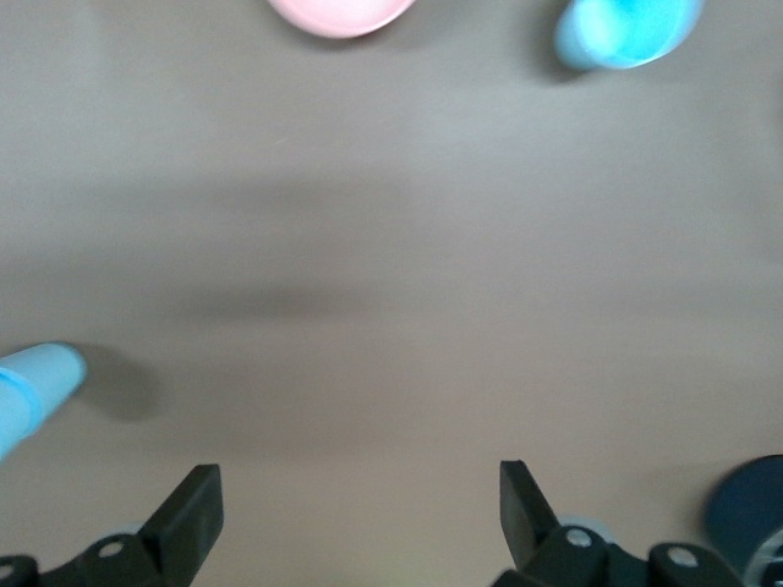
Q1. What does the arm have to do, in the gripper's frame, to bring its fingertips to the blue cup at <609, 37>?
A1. 19.5 centimeters right, then 25.0 centimeters up, then 26.2 centimeters forward

